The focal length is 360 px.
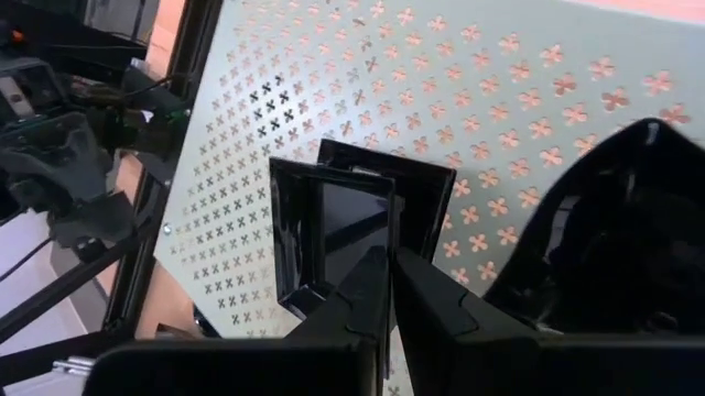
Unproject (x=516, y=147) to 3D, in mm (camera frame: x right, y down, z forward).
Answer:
(57, -19, 130)

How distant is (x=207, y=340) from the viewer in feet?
0.12

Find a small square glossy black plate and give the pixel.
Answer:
(351, 233)

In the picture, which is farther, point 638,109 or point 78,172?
point 78,172

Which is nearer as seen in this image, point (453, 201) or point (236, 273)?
point (453, 201)

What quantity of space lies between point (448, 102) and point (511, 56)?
0.090 feet

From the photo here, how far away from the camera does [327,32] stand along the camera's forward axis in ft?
0.59

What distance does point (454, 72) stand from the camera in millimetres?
142

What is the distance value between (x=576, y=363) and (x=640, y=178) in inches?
3.55

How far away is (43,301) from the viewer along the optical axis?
47.3 cm

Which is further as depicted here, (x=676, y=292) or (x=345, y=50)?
(x=345, y=50)

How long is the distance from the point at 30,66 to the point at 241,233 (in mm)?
206

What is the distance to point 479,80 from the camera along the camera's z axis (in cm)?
13.7

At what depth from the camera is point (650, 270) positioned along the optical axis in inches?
3.87

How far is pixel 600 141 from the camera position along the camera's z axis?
115 millimetres

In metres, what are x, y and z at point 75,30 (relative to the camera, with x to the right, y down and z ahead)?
(-0.668, -0.398, 0.831)

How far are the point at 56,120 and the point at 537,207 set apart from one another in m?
0.32

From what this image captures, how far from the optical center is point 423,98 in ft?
0.49
